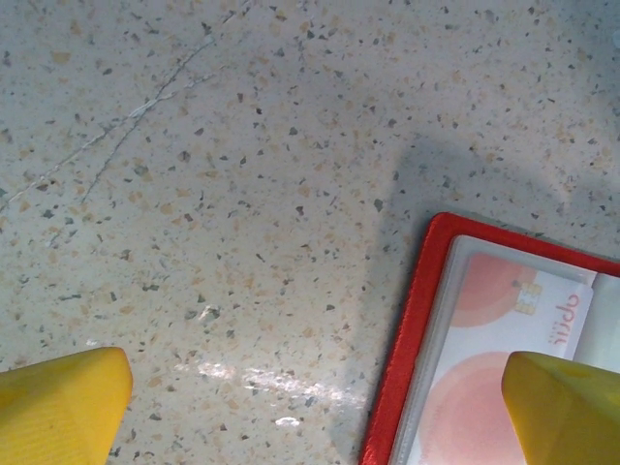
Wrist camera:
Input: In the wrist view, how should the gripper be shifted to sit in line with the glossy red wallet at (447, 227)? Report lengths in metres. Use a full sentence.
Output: To point right at the glossy red wallet at (447, 227), I need to shift 0.047 m to the right and 0.012 m up.
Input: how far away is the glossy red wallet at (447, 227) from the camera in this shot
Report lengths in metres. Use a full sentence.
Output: From the lens, the glossy red wallet at (447, 227) is about 0.137 m away.
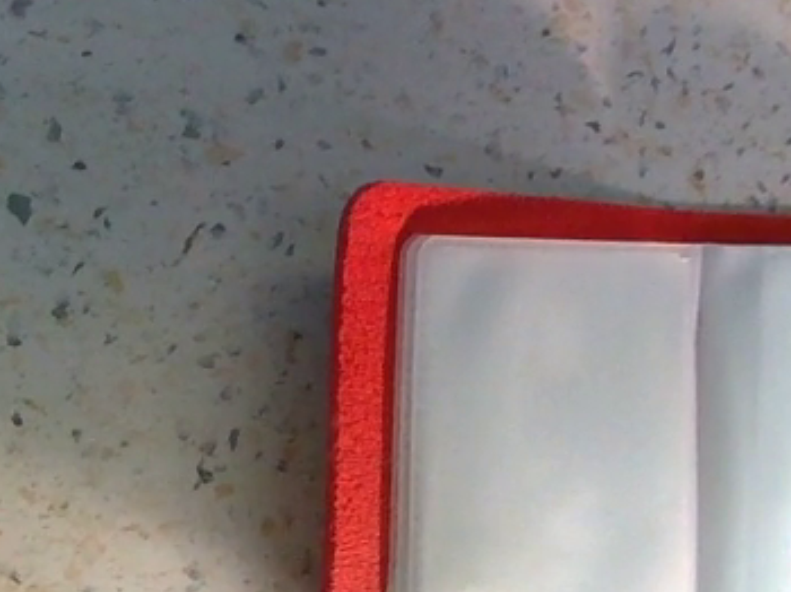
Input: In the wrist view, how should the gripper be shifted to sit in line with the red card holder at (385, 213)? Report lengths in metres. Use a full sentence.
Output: To point right at the red card holder at (385, 213), I need to shift 0.003 m to the right and 0.012 m up.
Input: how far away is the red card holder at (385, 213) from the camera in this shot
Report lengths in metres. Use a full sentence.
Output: From the lens, the red card holder at (385, 213) is about 0.131 m away.
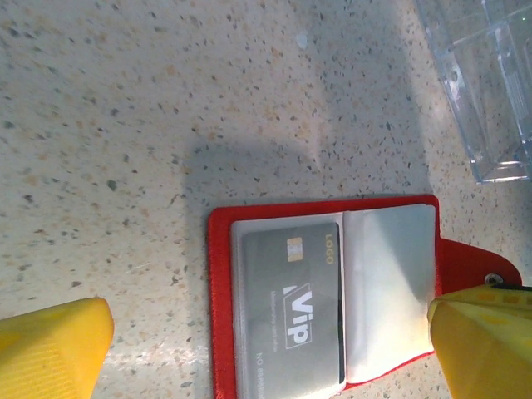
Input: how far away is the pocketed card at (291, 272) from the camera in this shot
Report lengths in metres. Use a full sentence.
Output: From the lens, the pocketed card at (291, 272) is about 0.154 m away.
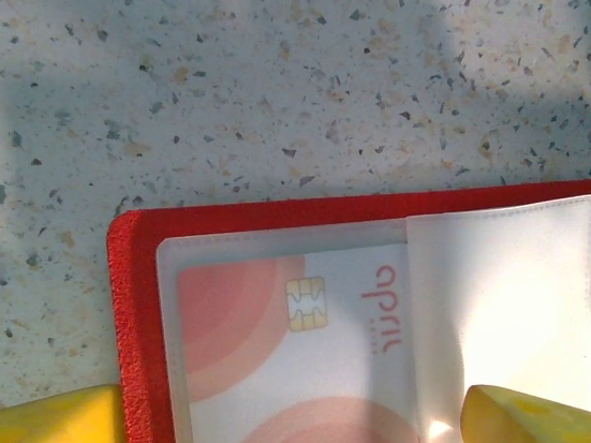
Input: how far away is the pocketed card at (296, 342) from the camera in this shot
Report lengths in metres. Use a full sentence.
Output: From the lens, the pocketed card at (296, 342) is about 0.088 m away.
